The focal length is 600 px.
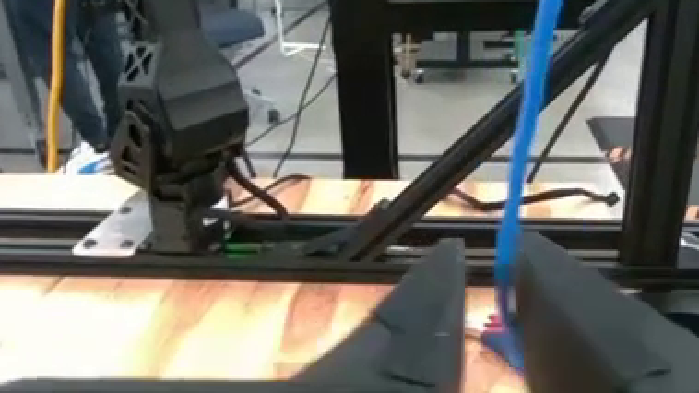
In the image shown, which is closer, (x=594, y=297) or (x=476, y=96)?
(x=594, y=297)

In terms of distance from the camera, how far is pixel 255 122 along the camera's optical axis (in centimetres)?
274.9

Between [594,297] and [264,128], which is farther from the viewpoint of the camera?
[264,128]

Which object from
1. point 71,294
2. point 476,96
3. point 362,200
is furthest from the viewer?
point 476,96

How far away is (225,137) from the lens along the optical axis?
1.513 ft

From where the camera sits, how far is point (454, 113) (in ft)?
9.153

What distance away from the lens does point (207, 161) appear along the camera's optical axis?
47.0cm

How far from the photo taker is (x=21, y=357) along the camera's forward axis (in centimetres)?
42.4

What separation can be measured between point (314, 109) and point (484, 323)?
255.1cm

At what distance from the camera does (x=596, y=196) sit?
542mm

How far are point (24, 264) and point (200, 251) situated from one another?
0.452 feet

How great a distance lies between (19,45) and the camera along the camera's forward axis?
256.3cm

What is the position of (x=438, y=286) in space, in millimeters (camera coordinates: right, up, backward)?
(12, -12, -79)

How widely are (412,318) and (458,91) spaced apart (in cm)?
315.8

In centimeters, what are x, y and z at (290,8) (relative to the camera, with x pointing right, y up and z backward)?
(-38.7, 126.7, -405.0)

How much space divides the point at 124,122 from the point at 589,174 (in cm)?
205.9

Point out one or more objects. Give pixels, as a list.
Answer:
- single strand [543, 41]

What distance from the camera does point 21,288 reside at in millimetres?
494
